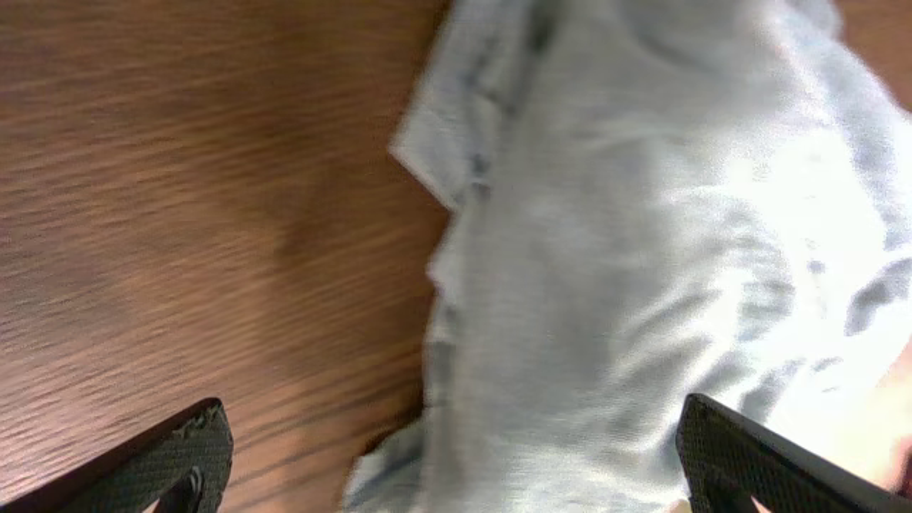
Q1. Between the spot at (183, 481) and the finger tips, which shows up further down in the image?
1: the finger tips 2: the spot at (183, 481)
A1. 2

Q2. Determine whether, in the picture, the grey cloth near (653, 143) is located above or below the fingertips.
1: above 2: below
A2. 1

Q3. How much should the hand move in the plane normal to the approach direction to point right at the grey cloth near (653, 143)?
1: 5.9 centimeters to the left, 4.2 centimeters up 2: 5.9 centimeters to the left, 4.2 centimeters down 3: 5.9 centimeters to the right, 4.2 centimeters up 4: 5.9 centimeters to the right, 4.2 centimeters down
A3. 3

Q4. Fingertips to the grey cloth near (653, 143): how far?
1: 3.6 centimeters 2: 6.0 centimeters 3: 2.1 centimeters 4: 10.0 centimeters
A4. 4

